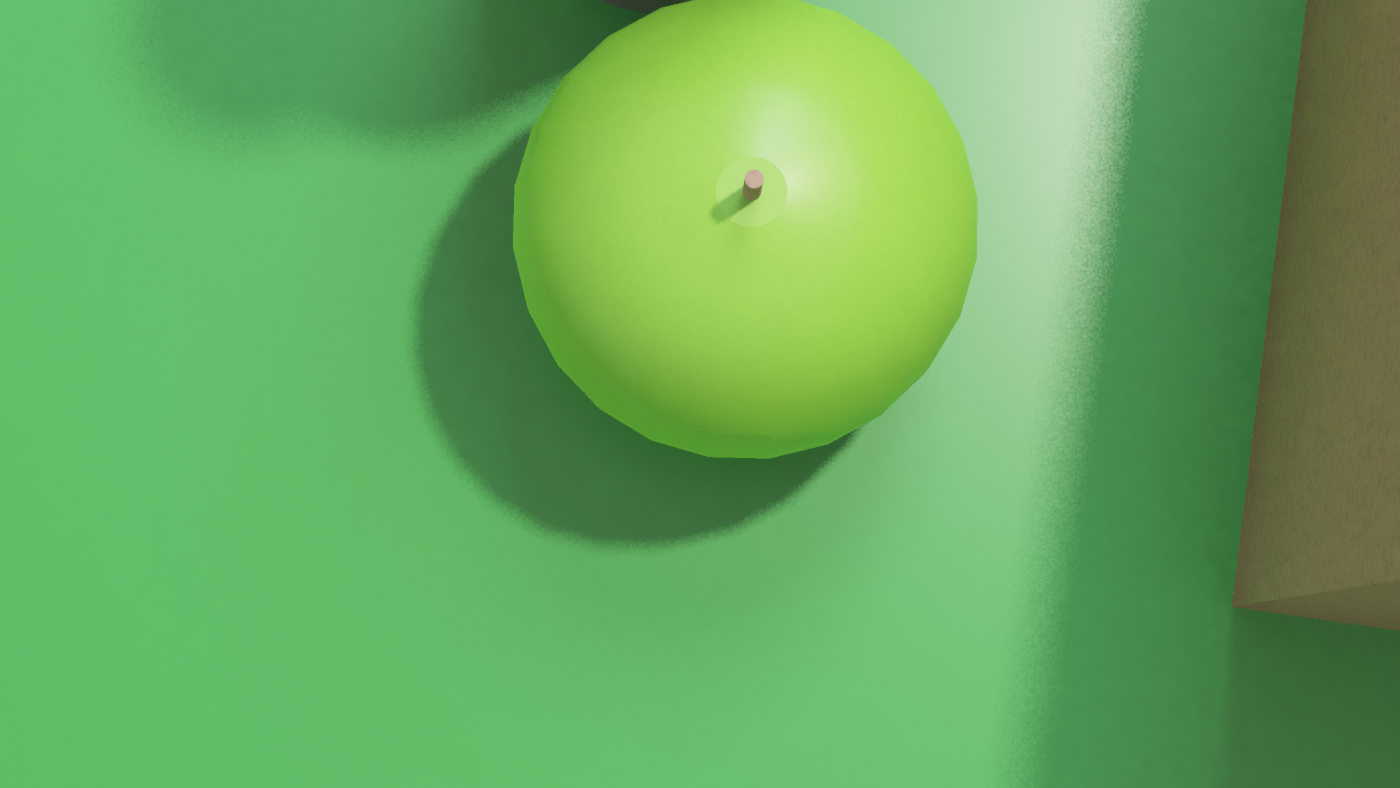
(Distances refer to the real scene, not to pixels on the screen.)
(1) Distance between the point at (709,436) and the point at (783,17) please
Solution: Close to 5.8cm.
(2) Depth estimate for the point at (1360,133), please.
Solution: Its depth is about 42.0cm.
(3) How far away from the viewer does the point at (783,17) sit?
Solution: Estimated at 42.3cm.
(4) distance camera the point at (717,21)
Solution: Somewhere near 42.2cm.
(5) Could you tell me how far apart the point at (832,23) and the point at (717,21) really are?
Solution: My estimate is 1.6cm.
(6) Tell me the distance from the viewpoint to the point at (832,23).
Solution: Roughly 42.6cm from the viewpoint.
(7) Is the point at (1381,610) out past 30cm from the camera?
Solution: Yes.
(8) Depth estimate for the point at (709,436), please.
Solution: Roughly 42.6cm from the viewpoint.
